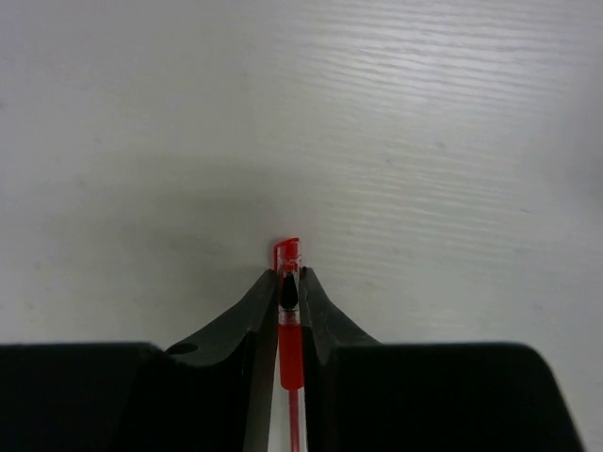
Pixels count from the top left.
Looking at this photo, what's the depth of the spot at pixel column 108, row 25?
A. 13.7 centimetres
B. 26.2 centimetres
A

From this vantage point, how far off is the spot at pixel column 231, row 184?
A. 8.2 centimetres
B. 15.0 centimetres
B

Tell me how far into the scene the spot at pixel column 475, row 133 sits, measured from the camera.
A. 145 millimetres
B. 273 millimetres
A

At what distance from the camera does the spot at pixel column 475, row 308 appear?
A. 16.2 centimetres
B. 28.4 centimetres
A

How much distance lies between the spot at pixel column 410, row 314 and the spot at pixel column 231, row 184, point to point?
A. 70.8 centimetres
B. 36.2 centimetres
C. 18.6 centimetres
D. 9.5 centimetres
D

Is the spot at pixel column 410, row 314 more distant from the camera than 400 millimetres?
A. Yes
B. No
B

